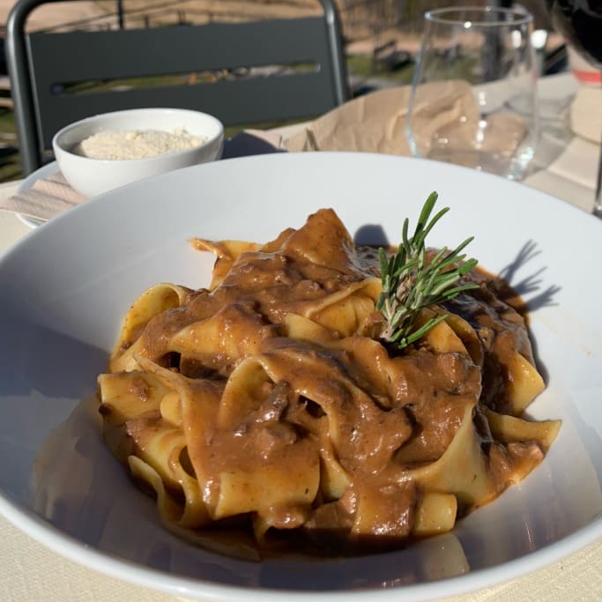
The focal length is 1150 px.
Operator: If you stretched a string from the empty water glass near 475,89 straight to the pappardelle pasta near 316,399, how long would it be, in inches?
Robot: 14.3
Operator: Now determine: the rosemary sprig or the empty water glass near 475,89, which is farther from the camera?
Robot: empty water glass
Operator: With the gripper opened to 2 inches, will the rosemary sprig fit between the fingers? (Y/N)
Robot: Y
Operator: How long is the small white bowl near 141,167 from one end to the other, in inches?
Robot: 3.6
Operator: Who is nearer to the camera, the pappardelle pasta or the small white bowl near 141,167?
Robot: pappardelle pasta
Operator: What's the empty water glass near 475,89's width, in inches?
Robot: 2.9
